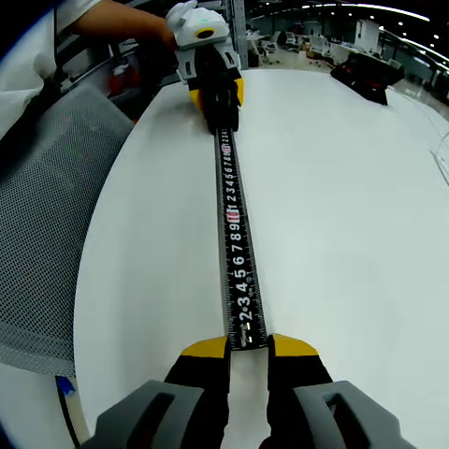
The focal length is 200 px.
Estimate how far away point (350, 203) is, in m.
0.178
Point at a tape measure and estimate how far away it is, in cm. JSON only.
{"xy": [245, 322], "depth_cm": 11.5}
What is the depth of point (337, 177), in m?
0.195
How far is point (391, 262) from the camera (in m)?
0.148
